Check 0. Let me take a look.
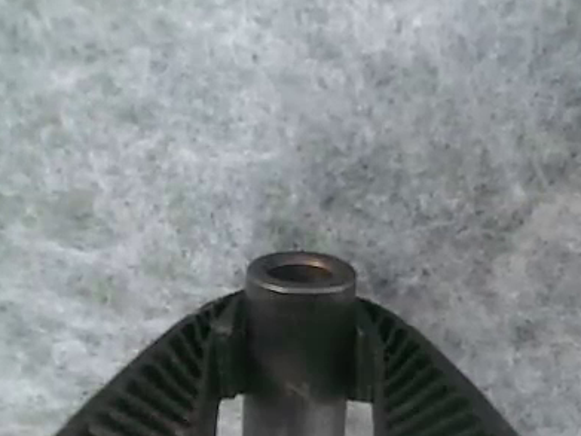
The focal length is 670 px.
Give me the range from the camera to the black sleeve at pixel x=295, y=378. The depth is 4.3 inches.
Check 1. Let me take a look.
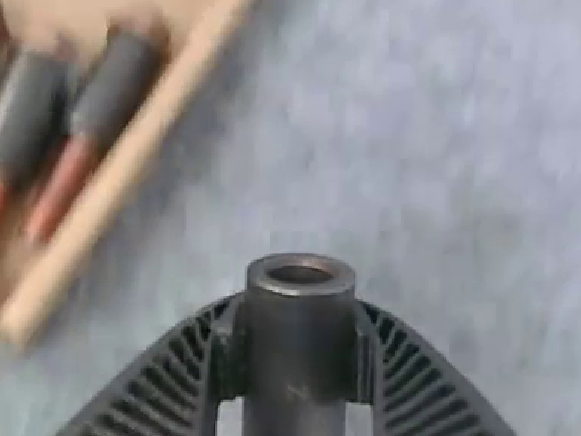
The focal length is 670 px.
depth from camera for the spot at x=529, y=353 It's 9.0 inches away.
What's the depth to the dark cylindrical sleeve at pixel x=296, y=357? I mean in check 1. Its depth is about 4.3 inches.
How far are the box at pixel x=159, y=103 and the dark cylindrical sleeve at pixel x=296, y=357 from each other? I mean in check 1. 3.8 inches or so.
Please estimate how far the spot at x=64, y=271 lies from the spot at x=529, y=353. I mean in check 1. That's roughly 6.1 inches.
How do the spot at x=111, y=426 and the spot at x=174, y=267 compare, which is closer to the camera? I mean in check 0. The spot at x=111, y=426 is in front.
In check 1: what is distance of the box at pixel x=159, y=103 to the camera About 7.2 inches.
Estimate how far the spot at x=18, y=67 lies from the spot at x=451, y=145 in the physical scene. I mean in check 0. About 3.0 inches apart.
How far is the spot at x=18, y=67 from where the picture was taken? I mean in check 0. About 4.7 inches.
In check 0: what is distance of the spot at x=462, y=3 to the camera Maybe 4.4 inches.
